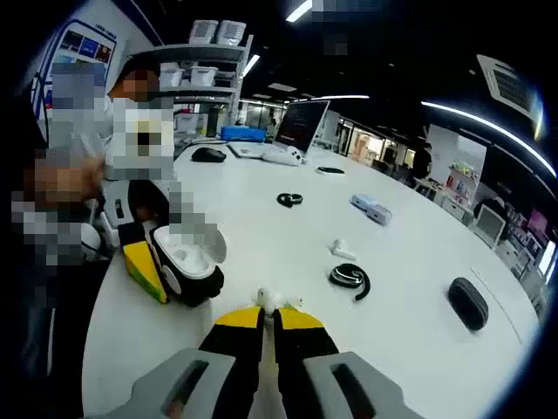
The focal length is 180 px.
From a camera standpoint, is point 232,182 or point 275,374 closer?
point 275,374

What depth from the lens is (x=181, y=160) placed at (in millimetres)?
463

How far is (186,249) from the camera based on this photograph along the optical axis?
0.112 metres

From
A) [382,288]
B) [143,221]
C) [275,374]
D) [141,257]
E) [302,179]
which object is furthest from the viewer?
[302,179]

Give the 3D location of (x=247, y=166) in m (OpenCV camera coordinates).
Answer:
(-0.067, -0.147, 0.477)

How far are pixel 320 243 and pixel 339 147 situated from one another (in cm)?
606.8

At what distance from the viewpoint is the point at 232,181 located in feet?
1.162

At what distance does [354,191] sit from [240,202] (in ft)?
1.054

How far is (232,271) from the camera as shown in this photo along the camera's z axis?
0.154m

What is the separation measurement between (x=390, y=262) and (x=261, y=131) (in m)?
1.072

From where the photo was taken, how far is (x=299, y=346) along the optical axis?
0.065 m

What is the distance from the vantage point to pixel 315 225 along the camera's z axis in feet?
0.825

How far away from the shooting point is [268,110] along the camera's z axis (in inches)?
209.98

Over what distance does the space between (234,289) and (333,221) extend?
7.53 inches

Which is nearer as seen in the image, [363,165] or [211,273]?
[211,273]

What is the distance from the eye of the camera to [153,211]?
0.185 meters

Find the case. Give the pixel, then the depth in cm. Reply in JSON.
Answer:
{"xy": [186, 262], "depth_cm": 10.2}

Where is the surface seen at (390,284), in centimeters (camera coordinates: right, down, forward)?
(13.0, 6.9, 16.4)

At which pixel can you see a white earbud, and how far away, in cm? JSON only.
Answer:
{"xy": [267, 299], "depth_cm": 12.6}
